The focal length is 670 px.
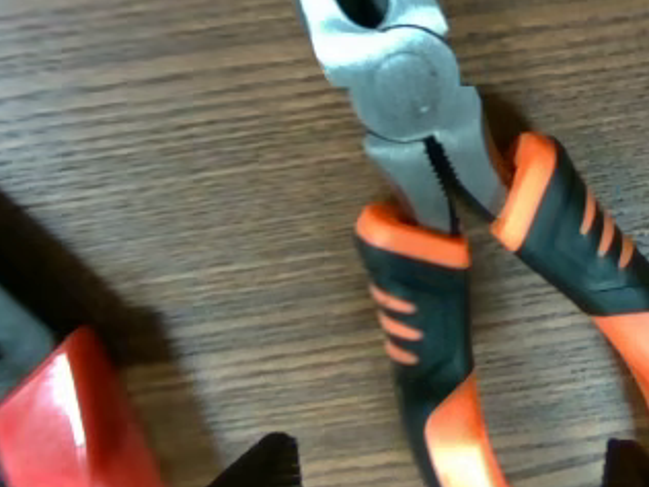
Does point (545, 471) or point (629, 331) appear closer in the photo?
point (629, 331)

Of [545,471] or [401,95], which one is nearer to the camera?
[401,95]

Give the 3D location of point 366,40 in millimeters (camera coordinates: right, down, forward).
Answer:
(6, -28, 92)

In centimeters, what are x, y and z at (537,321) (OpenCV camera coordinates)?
(3.8, 1.4, 11.6)

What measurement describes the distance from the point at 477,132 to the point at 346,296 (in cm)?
3.9

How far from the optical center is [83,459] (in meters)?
0.113

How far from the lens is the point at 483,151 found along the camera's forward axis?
0.312ft

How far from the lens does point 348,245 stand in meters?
0.115

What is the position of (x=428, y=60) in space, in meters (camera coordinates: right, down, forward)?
(0.015, -0.026, 0.092)

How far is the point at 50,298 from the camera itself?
121mm

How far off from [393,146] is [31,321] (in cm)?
6.2

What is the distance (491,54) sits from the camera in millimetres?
103

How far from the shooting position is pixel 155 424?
5.02 inches

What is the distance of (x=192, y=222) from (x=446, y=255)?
0.044 m

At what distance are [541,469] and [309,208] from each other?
67 mm

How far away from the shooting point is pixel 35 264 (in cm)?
12.1

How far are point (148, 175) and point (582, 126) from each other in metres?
0.072

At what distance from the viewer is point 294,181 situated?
0.370 feet

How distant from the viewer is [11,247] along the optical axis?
0.393 feet

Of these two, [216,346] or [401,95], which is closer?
[401,95]
